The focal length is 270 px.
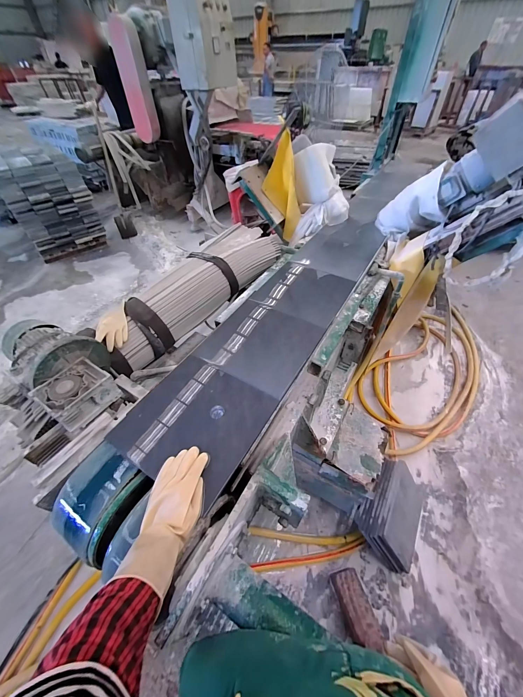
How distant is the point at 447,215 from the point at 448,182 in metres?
0.119

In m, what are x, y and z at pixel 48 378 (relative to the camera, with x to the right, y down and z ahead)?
(-0.540, 0.075, 0.673)

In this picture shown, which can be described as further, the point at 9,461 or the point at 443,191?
the point at 9,461

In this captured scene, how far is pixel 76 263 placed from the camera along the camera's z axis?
2318 millimetres

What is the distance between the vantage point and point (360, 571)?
1.039m

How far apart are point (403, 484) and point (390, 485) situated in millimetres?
73

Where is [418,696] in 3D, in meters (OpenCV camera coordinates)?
(0.173, 0.383, 0.293)

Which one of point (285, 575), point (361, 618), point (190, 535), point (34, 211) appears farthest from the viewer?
point (34, 211)

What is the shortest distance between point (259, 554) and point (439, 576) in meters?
0.708

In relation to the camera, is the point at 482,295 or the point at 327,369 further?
the point at 482,295

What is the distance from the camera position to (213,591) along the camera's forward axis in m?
0.520

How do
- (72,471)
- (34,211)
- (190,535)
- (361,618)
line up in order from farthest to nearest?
(34,211)
(361,618)
(72,471)
(190,535)

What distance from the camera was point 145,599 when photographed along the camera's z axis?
0.329 m

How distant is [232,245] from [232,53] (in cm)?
174.7

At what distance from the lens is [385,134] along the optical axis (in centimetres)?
187.0

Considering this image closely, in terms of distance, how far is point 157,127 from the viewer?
2118 mm

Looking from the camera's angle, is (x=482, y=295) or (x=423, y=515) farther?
(x=482, y=295)

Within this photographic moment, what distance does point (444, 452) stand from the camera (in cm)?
137.2

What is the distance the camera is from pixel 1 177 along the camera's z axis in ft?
5.817

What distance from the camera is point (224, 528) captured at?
0.535 meters

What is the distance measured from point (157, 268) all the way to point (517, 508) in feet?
9.144

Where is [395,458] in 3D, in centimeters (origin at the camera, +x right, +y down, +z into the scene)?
(67.3, 55.3, 133.9)

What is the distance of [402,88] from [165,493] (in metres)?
2.428
